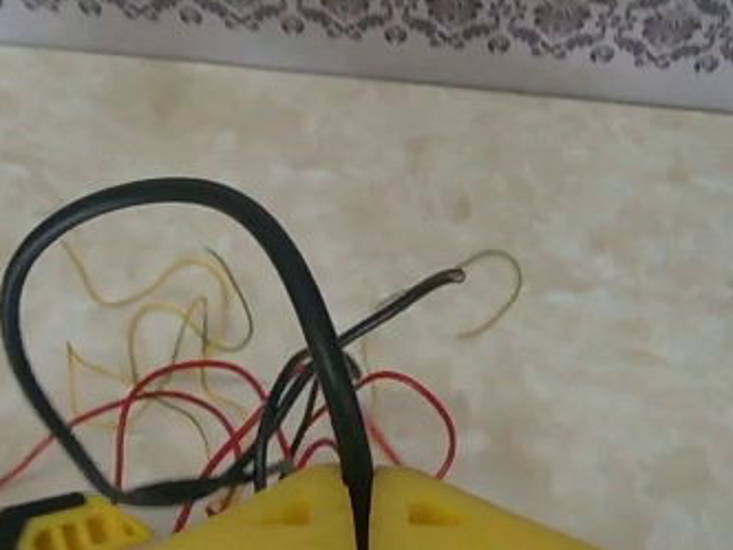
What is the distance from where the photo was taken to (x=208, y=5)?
1.581 ft

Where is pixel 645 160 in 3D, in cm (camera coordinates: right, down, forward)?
(16.5, -6.8, 51.2)

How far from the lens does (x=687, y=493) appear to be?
17.30 inches

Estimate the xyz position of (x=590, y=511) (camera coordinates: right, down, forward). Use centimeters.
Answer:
(10.8, 11.3, 43.5)

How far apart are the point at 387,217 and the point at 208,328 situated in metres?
0.116

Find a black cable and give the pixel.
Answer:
(283,257)

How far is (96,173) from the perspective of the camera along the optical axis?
496mm

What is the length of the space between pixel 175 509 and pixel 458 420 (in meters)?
0.145

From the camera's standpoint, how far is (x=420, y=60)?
1.675ft

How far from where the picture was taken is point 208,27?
19.69 inches

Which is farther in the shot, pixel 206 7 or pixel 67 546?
pixel 206 7

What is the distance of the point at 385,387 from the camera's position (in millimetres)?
454

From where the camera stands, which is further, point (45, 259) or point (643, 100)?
point (643, 100)

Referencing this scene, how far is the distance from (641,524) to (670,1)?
265mm

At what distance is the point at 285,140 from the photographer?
20.02 inches

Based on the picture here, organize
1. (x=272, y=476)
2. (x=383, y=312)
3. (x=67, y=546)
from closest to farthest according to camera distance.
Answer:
(x=67, y=546) < (x=272, y=476) < (x=383, y=312)

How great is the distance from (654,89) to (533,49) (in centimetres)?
8.2

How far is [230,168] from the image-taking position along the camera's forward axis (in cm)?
50.0
